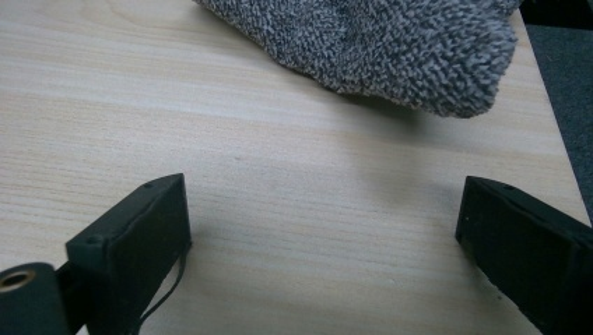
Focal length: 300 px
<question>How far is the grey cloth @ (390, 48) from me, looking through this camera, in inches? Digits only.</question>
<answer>3.7</answer>
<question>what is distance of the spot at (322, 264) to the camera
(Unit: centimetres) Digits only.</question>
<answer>9.7</answer>
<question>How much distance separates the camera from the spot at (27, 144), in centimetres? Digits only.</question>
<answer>11.8</answer>
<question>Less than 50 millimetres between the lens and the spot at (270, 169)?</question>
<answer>Nope.</answer>
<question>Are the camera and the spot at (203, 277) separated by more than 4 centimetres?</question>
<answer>Yep.</answer>
